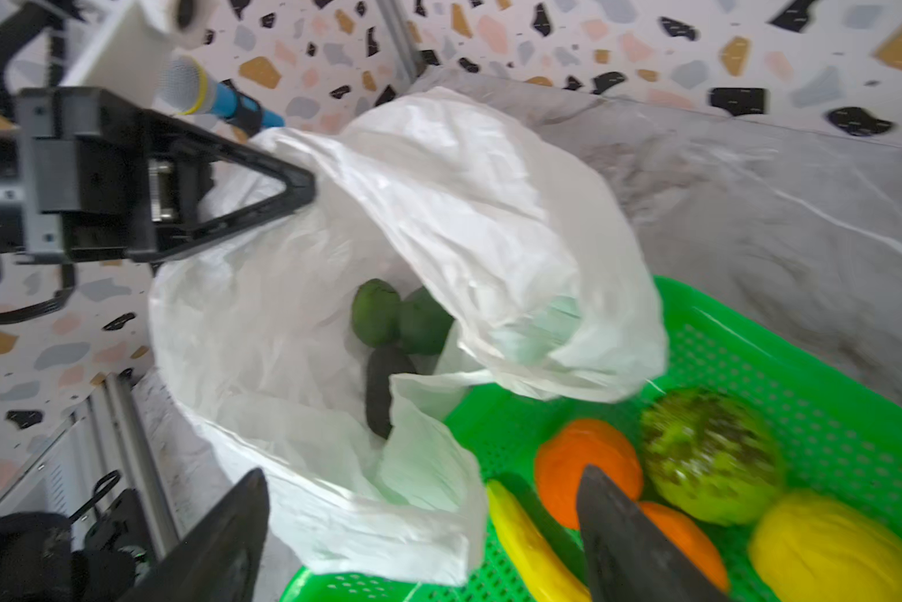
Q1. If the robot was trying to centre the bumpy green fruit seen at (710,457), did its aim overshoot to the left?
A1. Yes.

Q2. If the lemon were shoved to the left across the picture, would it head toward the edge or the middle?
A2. The middle.

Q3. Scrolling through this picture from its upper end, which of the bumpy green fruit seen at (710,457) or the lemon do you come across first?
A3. The bumpy green fruit.

